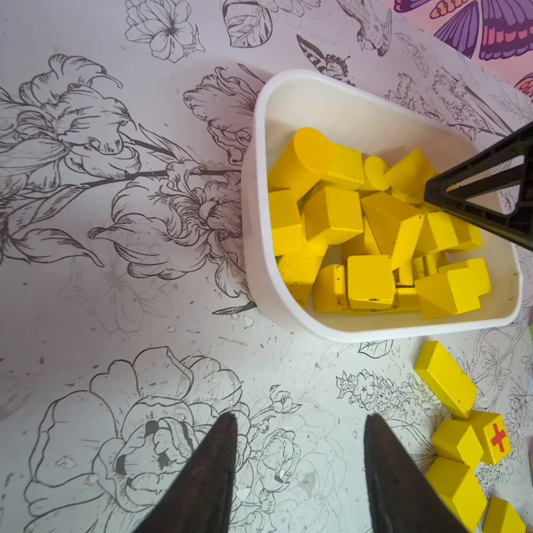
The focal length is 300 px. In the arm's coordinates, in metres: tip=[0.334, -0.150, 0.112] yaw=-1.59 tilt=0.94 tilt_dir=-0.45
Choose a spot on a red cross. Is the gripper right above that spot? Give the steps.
Red cross: at (499, 437)
Spot straight below the gripper: (218, 406)
Gap right in the picture ~ 0.233 m
Gap up in the picture ~ -0.030 m
Picture right, in the arm's axes = (cos(yaw), sin(yaw)) = (cos(-1.59), sin(-1.59)) = (-0.019, -1.000)
Picture up, in the arm's axes = (-sin(yaw), cos(yaw)) = (1.000, -0.019)
Move = gap right * picture right + gap up * picture up = 0.233 * (-0.019, -1.000) + (-0.030) * (1.000, -0.019) = (-0.034, -0.232) m
New position = tip + move = (0.334, -0.150) + (-0.034, -0.232) = (0.300, -0.382) m
Distance to move = sqrt((-0.034)**2 + (-0.232)**2) = 0.234 m
Lined up (within 0.02 m)? 0.234 >= 0.02, so no
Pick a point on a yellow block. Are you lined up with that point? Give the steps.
Yellow block: at (440, 372)
Spot straight below the gripper: (218, 406)
Gap right in the picture ~ 0.185 m
Gap up in the picture ~ 0.019 m
Picture right, in the arm's axes = (cos(yaw), sin(yaw)) = (cos(-1.59), sin(-1.59)) = (-0.019, -1.000)
Picture up, in the arm's axes = (-sin(yaw), cos(yaw)) = (1.000, -0.019)
Move = gap right * picture right + gap up * picture up = 0.185 * (-0.019, -1.000) + 0.019 * (1.000, -0.019) = (0.015, -0.185) m
New position = tip + move = (0.334, -0.150) + (0.015, -0.185) = (0.349, -0.335) m
Distance to move = sqrt(0.015**2 + (-0.185)**2) = 0.186 m
Lined up (within 0.02 m)? 0.186 >= 0.02, so no
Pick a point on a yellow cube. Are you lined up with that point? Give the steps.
Yellow cube: at (369, 276)
Spot straight below the gripper: (218, 406)
Gap right in the picture ~ 0.083 m
Gap up in the picture ~ 0.076 m
Picture right, in the arm's axes = (cos(yaw), sin(yaw)) = (cos(-1.59), sin(-1.59)) = (-0.019, -1.000)
Picture up, in the arm's axes = (-sin(yaw), cos(yaw)) = (1.000, -0.019)
Move = gap right * picture right + gap up * picture up = 0.083 * (-0.019, -1.000) + 0.076 * (1.000, -0.019) = (0.074, -0.084) m
New position = tip + move = (0.334, -0.150) + (0.074, -0.084) = (0.408, -0.234) m
Distance to move = sqrt(0.074**2 + (-0.084)**2) = 0.112 m
Lined up (within 0.02 m)? 0.112 >= 0.02, so no
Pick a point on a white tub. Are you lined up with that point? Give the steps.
White tub: at (304, 98)
Spot straight below the gripper: (218, 406)
Gap right in the picture ~ 0.025 m
Gap up in the picture ~ 0.185 m
Picture right, in the arm's axes = (cos(yaw), sin(yaw)) = (cos(-1.59), sin(-1.59)) = (-0.019, -1.000)
Picture up, in the arm's axes = (-sin(yaw), cos(yaw)) = (1.000, -0.019)
Move = gap right * picture right + gap up * picture up = 0.025 * (-0.019, -1.000) + 0.185 * (1.000, -0.019) = (0.185, -0.029) m
New position = tip + move = (0.334, -0.150) + (0.185, -0.029) = (0.519, -0.179) m
Distance to move = sqrt(0.185**2 + (-0.029)**2) = 0.187 m
Lined up (within 0.02 m)? 0.187 >= 0.02, so no
